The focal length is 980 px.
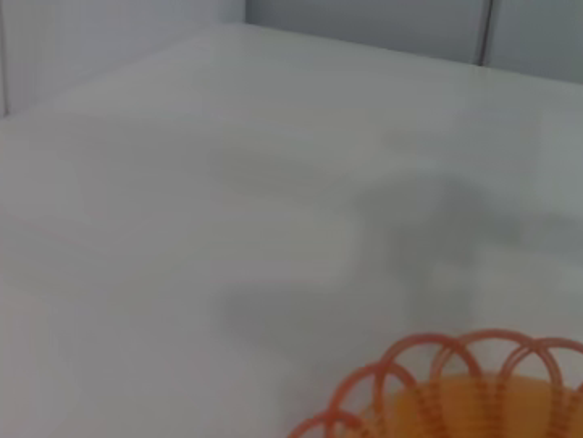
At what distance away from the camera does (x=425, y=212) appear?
0.591 metres

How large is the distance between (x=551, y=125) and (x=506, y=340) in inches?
12.73

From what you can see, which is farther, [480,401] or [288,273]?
[288,273]

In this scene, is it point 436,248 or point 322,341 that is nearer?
point 322,341

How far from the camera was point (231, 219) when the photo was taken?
566 millimetres

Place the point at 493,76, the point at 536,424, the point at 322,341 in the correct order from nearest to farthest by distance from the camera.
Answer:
the point at 536,424, the point at 322,341, the point at 493,76

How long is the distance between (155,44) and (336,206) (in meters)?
0.331

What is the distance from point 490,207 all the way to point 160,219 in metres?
0.201

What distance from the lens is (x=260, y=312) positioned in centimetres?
47.6

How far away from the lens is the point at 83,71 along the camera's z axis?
2.486ft

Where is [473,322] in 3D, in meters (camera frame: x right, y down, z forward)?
(0.089, 0.050, 0.479)

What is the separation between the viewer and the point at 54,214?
22.03 inches

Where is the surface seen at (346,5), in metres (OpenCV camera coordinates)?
(0.055, -0.213, 0.972)

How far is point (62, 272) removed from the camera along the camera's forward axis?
19.72 inches

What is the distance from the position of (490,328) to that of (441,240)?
0.309 feet

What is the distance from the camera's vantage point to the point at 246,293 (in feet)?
1.611

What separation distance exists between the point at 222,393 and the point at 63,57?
1.296 ft

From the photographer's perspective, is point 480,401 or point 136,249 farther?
point 136,249

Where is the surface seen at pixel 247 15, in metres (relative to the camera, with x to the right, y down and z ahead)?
(-0.045, -0.212, 1.016)

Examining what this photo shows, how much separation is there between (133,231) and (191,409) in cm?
16.3

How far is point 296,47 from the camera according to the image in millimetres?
898

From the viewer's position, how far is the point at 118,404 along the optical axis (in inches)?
15.97

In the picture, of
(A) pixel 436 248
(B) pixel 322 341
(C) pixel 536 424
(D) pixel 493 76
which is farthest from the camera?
(D) pixel 493 76
